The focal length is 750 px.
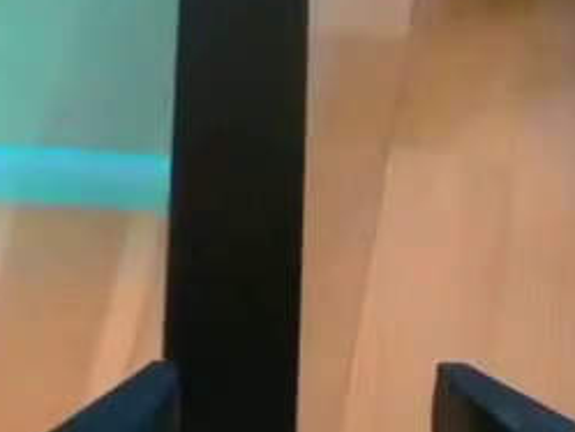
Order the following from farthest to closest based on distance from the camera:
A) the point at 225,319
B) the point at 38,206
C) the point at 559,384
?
1. the point at 38,206
2. the point at 559,384
3. the point at 225,319

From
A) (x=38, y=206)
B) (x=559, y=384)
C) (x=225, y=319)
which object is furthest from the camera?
(x=38, y=206)

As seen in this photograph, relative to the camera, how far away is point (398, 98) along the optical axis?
11.83 inches

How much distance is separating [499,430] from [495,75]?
9.38 inches

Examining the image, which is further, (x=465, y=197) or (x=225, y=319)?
(x=465, y=197)

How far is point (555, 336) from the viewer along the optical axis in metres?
0.266

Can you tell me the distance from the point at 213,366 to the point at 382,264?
0.164 meters

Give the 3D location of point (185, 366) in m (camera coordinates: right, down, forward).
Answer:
(-0.017, 0.025, 0.120)

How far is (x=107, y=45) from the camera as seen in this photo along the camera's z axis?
315 mm

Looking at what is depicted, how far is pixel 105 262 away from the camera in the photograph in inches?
11.13

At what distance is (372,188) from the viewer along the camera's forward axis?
0.288 metres

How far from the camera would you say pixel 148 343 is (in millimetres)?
271

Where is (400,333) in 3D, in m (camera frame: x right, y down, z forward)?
(0.040, 0.042, 0.269)

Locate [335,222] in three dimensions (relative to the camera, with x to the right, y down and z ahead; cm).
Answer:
(1.8, 0.3, 28.4)

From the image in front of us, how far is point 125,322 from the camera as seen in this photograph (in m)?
0.275

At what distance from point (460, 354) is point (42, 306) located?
0.510 feet

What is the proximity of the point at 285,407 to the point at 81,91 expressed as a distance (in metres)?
0.222

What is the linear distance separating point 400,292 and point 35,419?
5.56 inches

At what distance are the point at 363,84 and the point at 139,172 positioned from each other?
0.345 feet

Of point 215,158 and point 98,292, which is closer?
point 215,158

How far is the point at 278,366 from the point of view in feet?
0.400

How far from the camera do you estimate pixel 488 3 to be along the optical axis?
0.313 m
